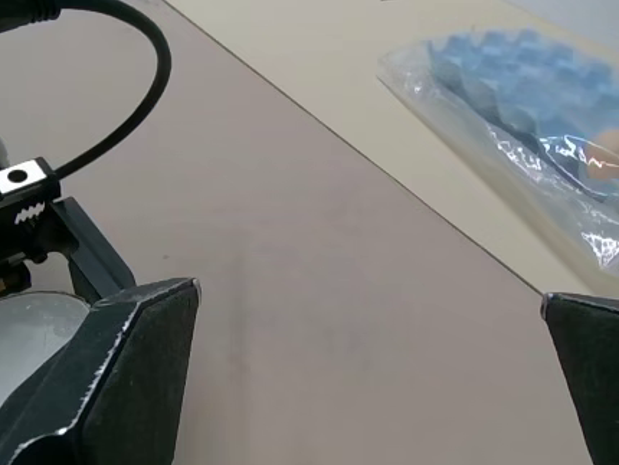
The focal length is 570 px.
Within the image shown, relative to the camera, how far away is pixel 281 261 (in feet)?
1.09

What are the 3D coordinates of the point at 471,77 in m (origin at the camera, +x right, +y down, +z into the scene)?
(0.137, -0.131, 0.480)

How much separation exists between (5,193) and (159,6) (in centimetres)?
49.2

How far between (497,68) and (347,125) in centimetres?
14.9

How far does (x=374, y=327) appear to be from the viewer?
0.30m

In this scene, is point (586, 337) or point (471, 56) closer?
point (586, 337)

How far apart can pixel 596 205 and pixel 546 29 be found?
379 millimetres

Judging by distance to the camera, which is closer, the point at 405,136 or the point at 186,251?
the point at 186,251

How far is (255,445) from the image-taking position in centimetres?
23.9

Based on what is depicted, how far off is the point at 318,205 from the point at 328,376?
0.459 feet

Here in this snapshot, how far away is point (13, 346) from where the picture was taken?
0.544 feet

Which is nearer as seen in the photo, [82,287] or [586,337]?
[586,337]

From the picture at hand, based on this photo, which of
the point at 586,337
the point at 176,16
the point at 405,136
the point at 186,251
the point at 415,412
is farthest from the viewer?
the point at 176,16

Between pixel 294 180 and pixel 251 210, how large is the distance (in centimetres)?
4.8

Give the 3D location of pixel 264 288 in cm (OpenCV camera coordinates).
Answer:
(-2.5, 3.1, 31.5)

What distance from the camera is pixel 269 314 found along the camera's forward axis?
0.982 feet

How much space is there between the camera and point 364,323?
0.30 metres

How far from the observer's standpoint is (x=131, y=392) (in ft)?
0.22

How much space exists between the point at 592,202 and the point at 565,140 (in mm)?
55

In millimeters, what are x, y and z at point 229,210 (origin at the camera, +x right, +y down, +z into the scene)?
(-50, -13, 364)

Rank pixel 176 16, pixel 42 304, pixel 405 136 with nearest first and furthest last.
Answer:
pixel 42 304
pixel 405 136
pixel 176 16

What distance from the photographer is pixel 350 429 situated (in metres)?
0.25

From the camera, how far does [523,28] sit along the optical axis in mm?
680
